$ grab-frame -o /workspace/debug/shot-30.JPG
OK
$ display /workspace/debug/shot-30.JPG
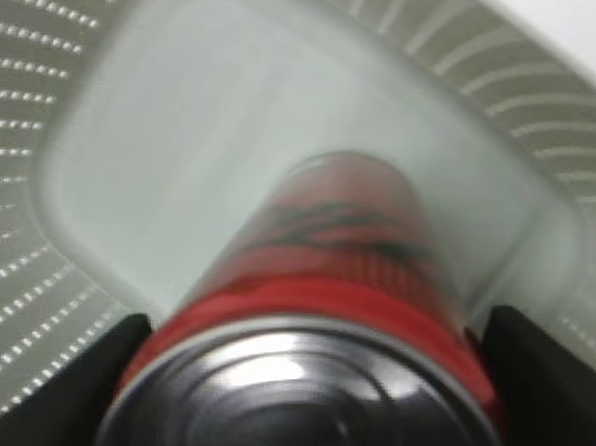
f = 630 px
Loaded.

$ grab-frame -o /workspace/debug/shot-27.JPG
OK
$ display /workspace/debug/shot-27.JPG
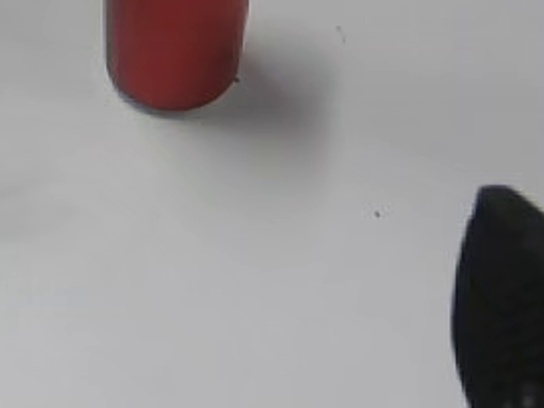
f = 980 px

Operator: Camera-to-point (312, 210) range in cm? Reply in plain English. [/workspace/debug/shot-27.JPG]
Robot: Point (312, 210) lies at roughly 37.5 centimeters from the camera.
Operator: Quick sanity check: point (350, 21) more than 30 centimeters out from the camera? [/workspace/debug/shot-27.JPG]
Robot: yes
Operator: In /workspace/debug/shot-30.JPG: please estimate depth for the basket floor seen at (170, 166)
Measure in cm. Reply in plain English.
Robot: The camera is separated from the basket floor seen at (170, 166) by 21.2 centimeters.
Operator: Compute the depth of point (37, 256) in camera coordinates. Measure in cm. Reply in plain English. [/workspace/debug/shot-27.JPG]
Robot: The distance from the camera to point (37, 256) is 35.4 centimeters.
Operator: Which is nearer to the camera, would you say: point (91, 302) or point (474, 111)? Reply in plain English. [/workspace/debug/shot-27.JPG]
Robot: Weighing point (91, 302) against point (474, 111) for camera distance, the nearer is point (91, 302).
